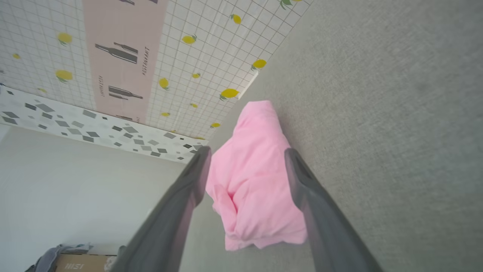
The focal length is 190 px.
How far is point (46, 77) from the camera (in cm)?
100.6
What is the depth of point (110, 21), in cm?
75.5
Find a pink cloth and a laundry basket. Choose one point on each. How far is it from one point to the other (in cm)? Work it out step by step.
Pink cloth: at (247, 184), depth ≈ 18.8 cm
Laundry basket: at (151, 254), depth ≈ 5.5 cm
Offset across the image ≈ 3.5 cm
Depth offset = 18.8 - 5.5 = 13.3 cm
Total distance = √(offset across the image² + depth offset²) = √(3.5² + 13.3²) = 13.8 cm
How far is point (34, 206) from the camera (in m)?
1.409
